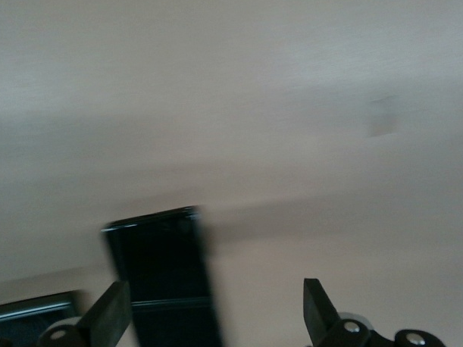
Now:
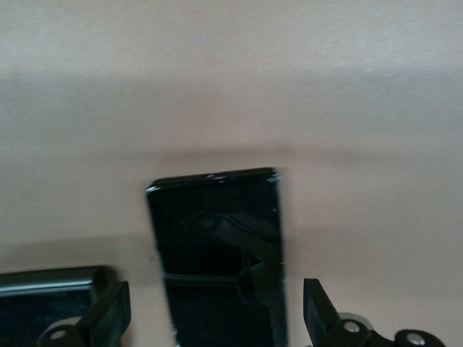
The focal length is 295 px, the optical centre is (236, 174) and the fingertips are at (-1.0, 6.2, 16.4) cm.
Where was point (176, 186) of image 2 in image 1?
[125, 225]
